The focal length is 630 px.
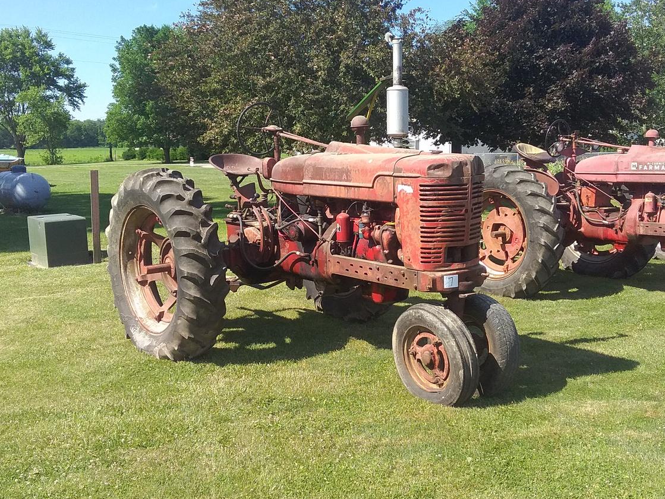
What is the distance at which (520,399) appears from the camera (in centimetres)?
405

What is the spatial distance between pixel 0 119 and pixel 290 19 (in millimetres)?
50417

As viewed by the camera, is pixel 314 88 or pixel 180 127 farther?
pixel 180 127

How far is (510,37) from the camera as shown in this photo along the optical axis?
16.2m

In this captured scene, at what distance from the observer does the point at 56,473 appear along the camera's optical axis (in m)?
3.25

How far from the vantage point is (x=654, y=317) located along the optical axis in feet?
19.9

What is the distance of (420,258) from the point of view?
13.2 ft

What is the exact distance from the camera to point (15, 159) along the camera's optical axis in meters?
29.8

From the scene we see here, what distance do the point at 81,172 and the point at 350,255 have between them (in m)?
36.8

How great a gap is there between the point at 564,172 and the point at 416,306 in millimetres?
4747

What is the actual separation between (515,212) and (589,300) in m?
1.22

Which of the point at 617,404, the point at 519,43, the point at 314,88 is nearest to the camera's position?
the point at 617,404

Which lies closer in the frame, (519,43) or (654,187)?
(654,187)

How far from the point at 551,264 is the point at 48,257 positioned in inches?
249

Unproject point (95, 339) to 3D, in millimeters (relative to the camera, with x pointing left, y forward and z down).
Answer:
(2041, 5430, 772)

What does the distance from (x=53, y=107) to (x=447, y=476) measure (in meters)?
56.4

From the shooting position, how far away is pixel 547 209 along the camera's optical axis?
6.74 meters

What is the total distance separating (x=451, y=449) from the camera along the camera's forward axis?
342 centimetres

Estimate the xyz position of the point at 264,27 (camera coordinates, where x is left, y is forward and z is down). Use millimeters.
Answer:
(1408, 13028, -4578)

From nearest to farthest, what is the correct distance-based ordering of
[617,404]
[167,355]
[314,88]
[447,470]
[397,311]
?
[447,470] < [617,404] < [167,355] < [397,311] < [314,88]

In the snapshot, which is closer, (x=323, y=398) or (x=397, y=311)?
(x=323, y=398)

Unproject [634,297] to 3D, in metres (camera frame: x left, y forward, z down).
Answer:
(-3.30, 6.93, 0.52)

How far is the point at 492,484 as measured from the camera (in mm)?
3098
